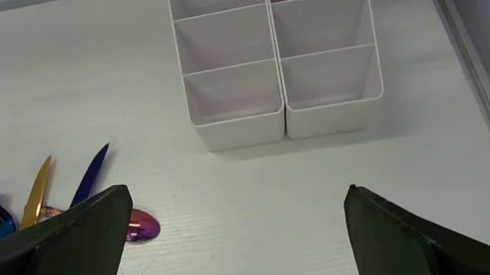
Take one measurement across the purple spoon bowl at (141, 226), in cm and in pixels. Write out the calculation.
Physical size: about 3.0 cm
Opposite edges: (140, 242), (148, 213)
Size in the image = sqrt((148 - 140)^2 + (242 - 213)^2) = 30 px
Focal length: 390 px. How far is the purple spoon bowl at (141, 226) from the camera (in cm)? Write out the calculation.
Depth = focal length * physical size / size in the image = 390 * 3.0 / 30 = 39.0 cm
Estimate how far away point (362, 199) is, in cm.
12.7
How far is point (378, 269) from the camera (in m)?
0.112
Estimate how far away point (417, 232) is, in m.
0.092
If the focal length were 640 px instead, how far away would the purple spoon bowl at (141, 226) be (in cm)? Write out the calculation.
Depth = focal length * physical size / size in the image = 640 * 3.0 / 30 = 64.0 cm
